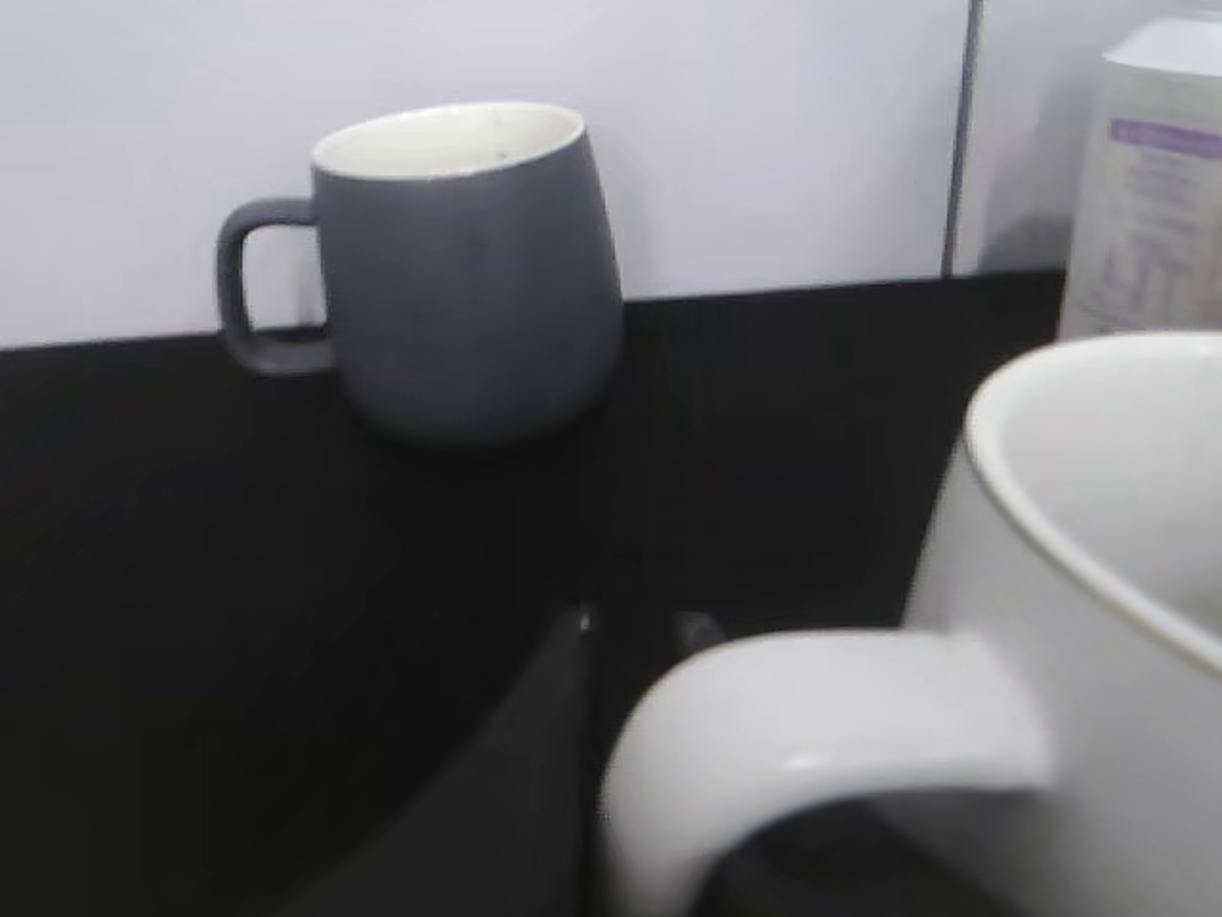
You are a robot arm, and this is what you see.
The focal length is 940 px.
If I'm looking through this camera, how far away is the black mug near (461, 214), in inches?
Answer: 9.3 in
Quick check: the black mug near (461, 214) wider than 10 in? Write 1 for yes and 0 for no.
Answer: 0
